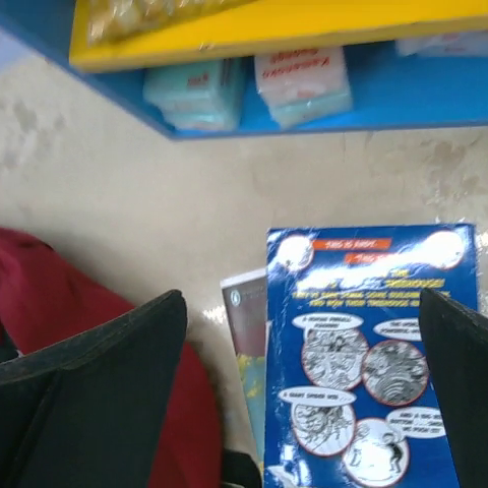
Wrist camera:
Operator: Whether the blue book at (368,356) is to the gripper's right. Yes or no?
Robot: Yes
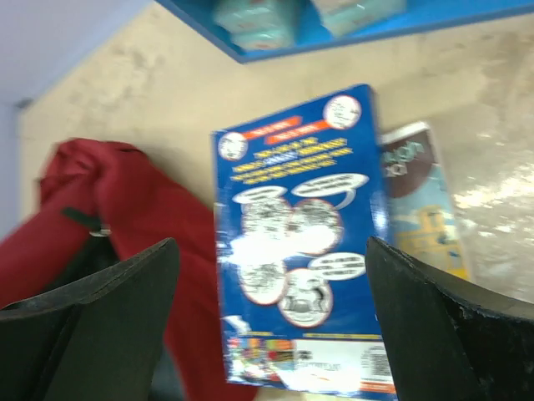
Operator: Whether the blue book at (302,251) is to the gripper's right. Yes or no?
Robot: Yes
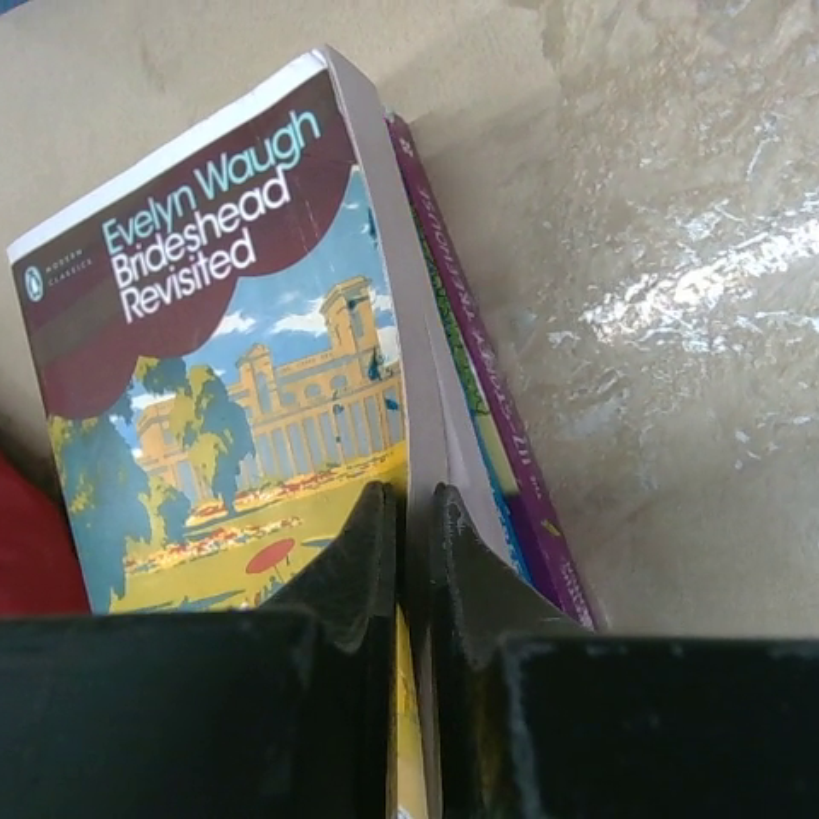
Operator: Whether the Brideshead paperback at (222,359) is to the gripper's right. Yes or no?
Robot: No
